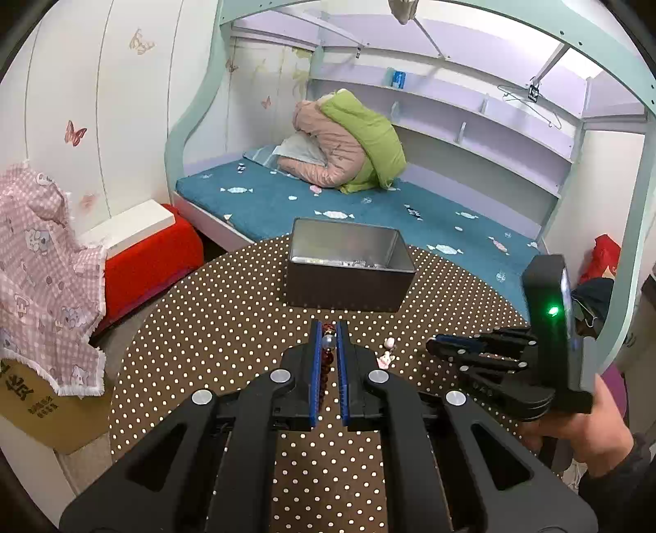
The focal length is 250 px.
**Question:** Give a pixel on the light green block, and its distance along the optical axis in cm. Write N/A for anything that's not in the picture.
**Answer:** N/A

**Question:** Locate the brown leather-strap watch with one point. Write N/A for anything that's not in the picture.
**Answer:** N/A

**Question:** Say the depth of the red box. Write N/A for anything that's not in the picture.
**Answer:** Around 92.3 centimetres.

